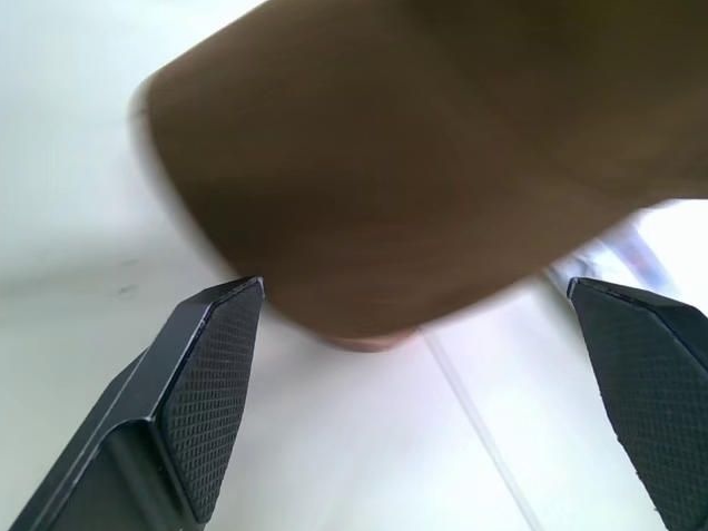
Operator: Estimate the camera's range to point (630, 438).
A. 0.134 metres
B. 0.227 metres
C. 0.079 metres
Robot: C
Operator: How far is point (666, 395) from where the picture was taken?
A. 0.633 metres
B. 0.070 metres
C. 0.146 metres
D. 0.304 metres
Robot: B
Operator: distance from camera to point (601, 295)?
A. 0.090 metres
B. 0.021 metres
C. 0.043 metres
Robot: A
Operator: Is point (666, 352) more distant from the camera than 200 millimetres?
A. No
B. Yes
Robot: A
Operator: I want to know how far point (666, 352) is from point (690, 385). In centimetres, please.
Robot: 0.6 centimetres
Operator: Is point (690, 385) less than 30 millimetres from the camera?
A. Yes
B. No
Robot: B
